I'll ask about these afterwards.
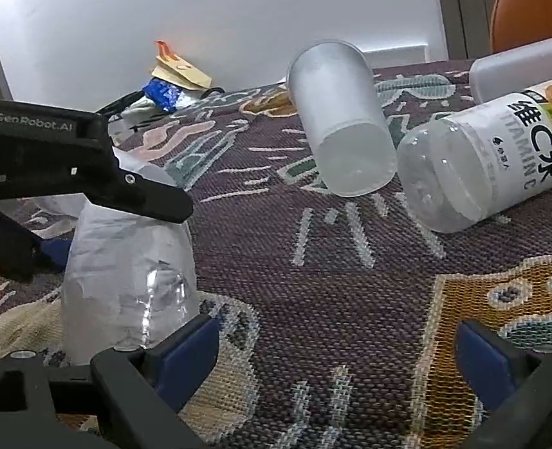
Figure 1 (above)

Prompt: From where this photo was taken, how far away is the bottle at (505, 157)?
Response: 8.6 inches.

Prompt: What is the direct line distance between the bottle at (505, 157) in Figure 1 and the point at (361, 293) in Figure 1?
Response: 3.9 inches.

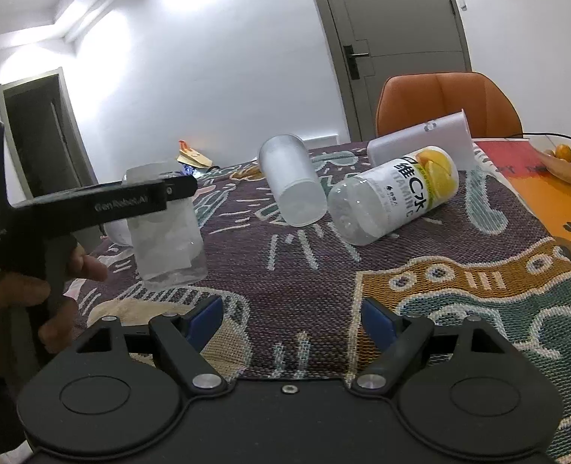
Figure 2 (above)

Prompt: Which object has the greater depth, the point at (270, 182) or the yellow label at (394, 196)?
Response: The point at (270, 182).

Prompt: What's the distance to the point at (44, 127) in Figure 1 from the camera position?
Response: 6.5 inches.

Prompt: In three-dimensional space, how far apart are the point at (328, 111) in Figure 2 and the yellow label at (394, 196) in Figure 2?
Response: 63.3 inches.

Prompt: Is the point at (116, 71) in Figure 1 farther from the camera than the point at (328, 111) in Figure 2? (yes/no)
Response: Yes.

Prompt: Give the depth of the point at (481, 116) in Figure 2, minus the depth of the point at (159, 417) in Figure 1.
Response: 22.0 inches.

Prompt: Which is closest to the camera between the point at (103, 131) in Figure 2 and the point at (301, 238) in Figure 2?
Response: The point at (301, 238) in Figure 2.

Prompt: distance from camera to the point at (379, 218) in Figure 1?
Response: 11.3 inches.

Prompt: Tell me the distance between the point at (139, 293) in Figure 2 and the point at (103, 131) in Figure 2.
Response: 105.4 inches.

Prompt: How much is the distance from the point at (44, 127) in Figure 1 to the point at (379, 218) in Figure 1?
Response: 7.7 inches.

